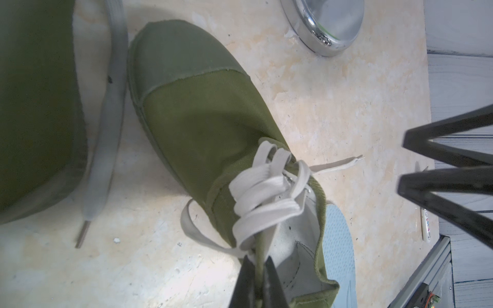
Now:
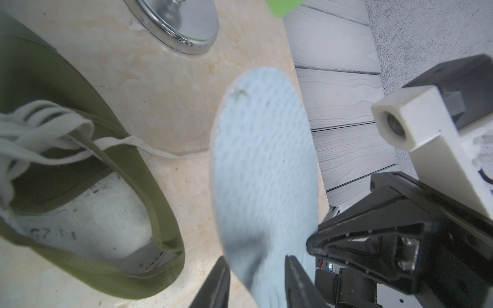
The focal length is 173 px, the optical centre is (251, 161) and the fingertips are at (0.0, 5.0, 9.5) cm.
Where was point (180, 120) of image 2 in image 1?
[314, 133]
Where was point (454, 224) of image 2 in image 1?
out of view
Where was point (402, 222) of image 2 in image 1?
out of view
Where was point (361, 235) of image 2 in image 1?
out of view
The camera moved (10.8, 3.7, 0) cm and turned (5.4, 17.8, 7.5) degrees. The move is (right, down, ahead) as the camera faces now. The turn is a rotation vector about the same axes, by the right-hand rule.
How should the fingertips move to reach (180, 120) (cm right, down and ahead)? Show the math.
Same point in image 1: (314, 133)
Lens distortion: small
Without the rotation = (314, 133) rotated by (-5.4, -17.8, -7.5) degrees = (255, 147)
Parallax in x = 255 - 180 = 75 px
Pixels from centre = 255 - 251 = 4 px
Depth = (focal length · move right - pixels from centre · move ahead) / parallax = (173 · 10.8 - 4 · 0) / 75 = (1868.4 - 0) / 75 = 1868.4 / 75 = 24.9 cm
Right of the camera ≈ -10.2 cm
Down from the camera ≈ -5.5 cm
Offset = (right, down, depth) - fingertips = (-10.2, -5.5, 24.9) - (0.0, 5.0, 9.5) = (-10.2, -10.5, 15.4) cm
Between the fingers? no
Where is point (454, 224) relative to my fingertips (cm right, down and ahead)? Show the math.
Same point in image 1: out of view, so can't triangulate
Estimated depth ≈ 10.2 cm
Right of the camera ≈ 12.1 cm
Down from the camera ≈ 3.5 cm
Offset = (right, down, depth) - fingertips = (12.1, 3.5, 10.2) - (0.0, 5.0, 9.5) = (12.1, -1.5, 0.7) cm
Between the fingers? no
